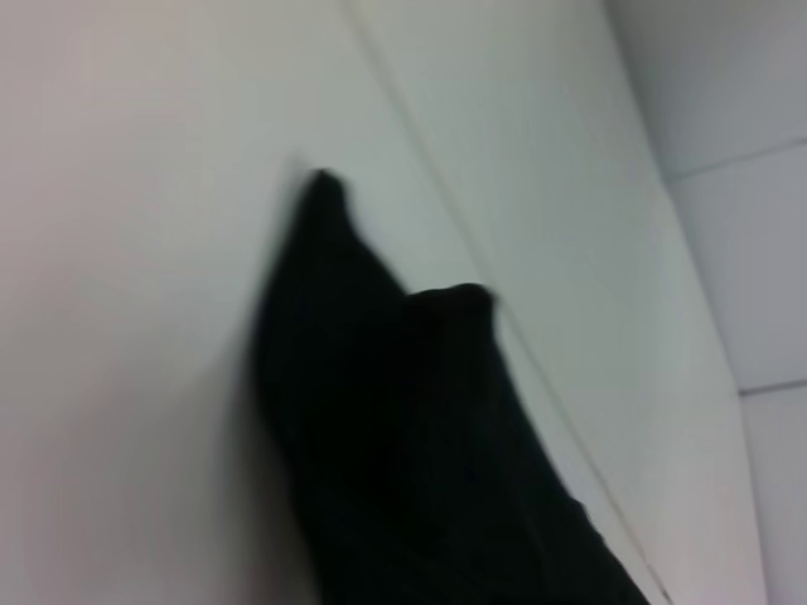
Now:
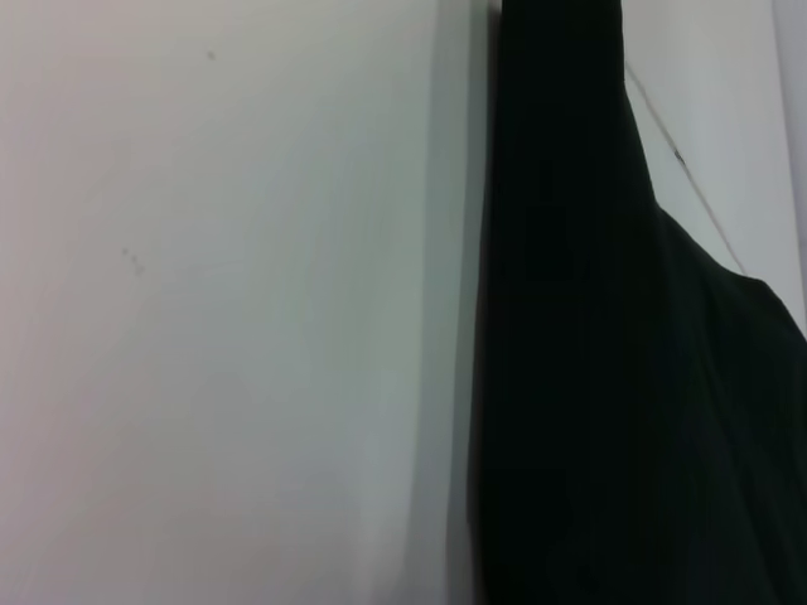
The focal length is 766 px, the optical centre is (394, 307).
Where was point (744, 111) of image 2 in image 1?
[724, 539]
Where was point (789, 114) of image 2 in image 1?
[764, 529]
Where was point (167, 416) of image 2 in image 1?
out of view
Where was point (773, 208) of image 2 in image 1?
out of view
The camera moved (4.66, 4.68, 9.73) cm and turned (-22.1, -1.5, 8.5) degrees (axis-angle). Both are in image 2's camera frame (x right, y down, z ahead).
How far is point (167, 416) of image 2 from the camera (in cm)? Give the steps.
Same point in image 1: out of view, so can't triangulate
Depth by eye ≈ 12.8 cm
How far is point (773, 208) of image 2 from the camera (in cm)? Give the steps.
Same point in image 1: out of view, so can't triangulate
Depth by eye ≈ 72.0 cm
